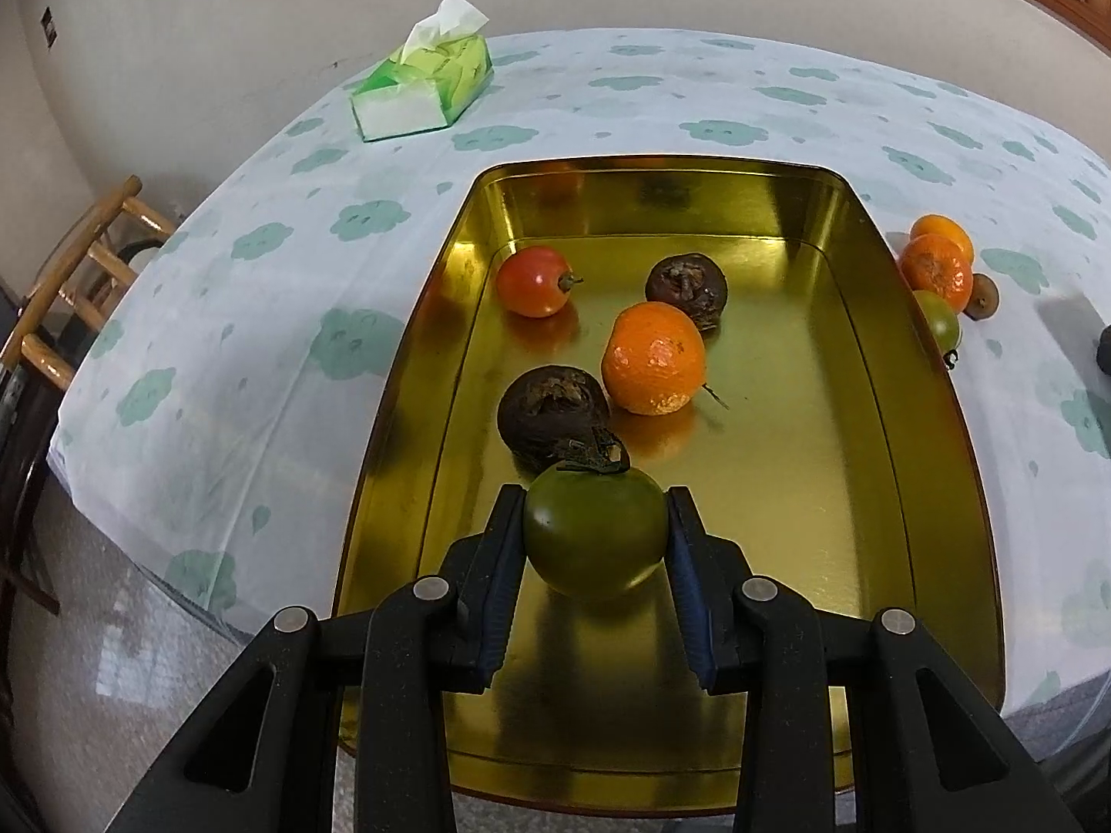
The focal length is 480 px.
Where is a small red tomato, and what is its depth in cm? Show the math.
Location: (535, 281)
Endpoints: (519, 315), (549, 246)
Span in pixels = sqrt((549 - 519)^2 + (315 - 246)^2) = 75 px
True span ≈ 3.2 cm
Distance from the camera = focal length * true span / span in pixels = 480 * 3.2 / 75 = 20.5 cm
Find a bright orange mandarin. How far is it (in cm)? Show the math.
Location: (653, 358)
Endpoints: (653, 301), (653, 416)
Span in pixels = 416 - 301 = 115 px
True span ≈ 3.9 cm
Distance from the camera = focal length * true span / span in pixels = 480 * 3.9 / 115 = 16.3 cm
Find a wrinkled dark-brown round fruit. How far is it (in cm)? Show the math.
Location: (552, 410)
Endpoints: (497, 421), (609, 418)
Span in pixels = sqrt((609 - 497)^2 + (421 - 418)^2) = 112 px
True span ≈ 3.8 cm
Distance from the camera = focal length * true span / span in pixels = 480 * 3.8 / 112 = 16.3 cm
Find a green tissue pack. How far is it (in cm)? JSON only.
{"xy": [424, 89], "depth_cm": 32.4}
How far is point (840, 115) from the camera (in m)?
0.339
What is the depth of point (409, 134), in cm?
35.8
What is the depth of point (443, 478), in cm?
16.7
